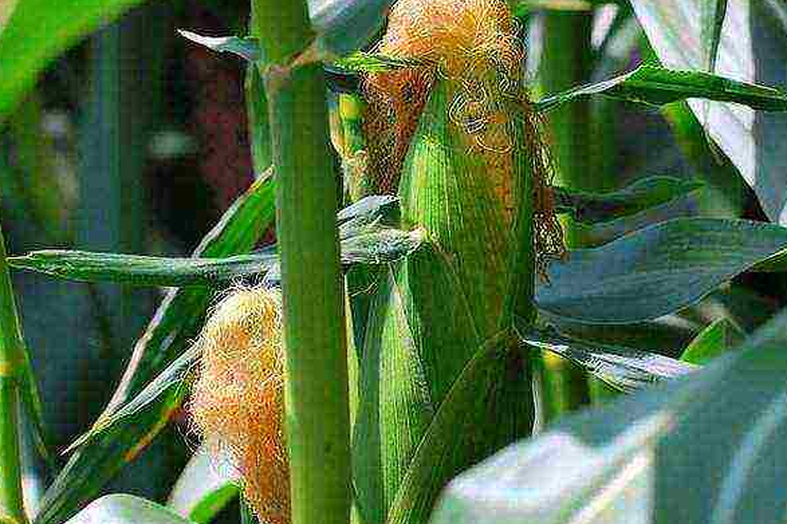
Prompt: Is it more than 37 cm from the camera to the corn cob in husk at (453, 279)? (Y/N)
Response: Y.

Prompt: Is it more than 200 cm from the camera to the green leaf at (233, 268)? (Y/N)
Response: N.

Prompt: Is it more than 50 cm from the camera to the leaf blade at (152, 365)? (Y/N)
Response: Y.

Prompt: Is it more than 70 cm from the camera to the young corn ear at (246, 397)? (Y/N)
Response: Y.

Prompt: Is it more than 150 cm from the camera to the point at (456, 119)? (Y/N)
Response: N.

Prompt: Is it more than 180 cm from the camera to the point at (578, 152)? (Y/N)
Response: N.

